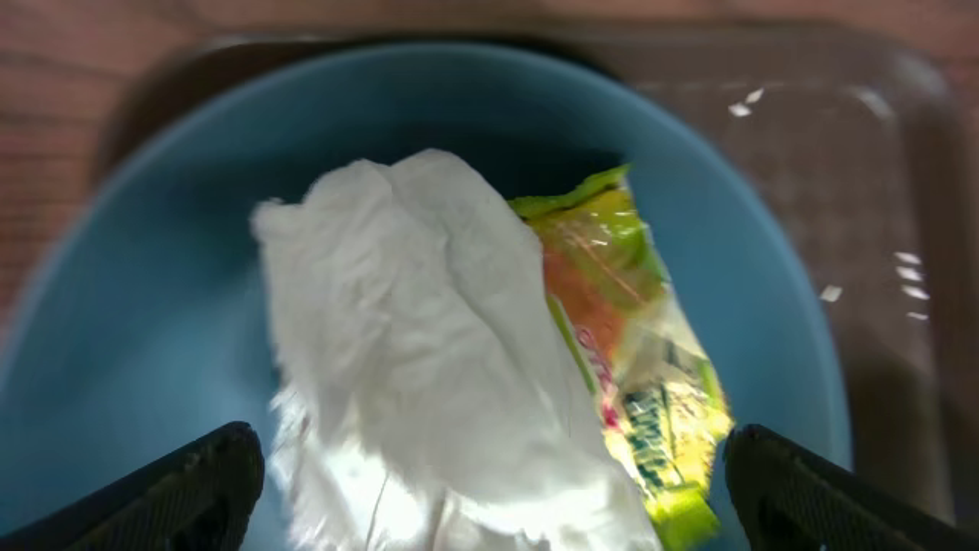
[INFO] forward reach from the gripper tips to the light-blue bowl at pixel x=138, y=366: 1.2 in
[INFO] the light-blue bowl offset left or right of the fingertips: left: 3.5 in
